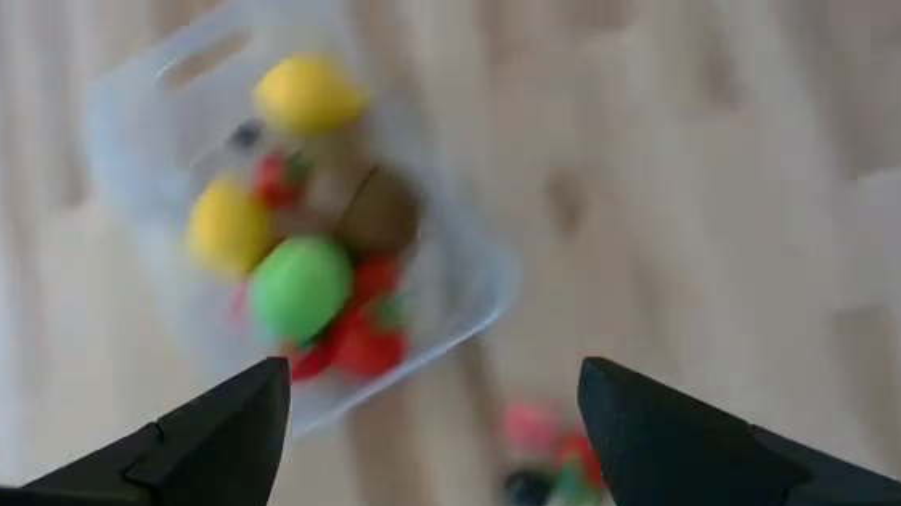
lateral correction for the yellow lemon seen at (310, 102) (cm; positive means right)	-5.9
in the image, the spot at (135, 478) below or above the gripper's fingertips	below
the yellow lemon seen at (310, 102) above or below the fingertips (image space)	above
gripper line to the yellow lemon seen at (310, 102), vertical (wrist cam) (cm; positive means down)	-5.7
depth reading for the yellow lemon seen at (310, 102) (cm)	28.1
